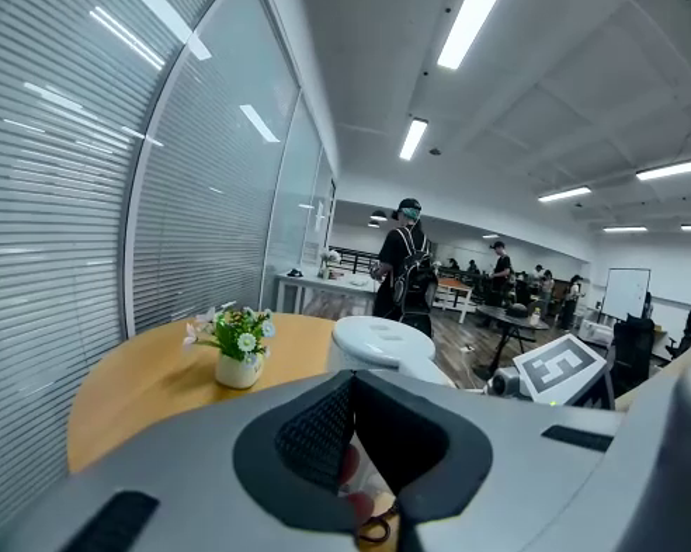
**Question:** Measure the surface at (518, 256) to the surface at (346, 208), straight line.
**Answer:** 13.5 feet

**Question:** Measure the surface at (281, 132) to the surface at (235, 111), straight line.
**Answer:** 1.9 feet

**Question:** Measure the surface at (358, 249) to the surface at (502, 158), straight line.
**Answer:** 11.7 feet

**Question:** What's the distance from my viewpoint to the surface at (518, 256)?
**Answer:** 13.3 feet

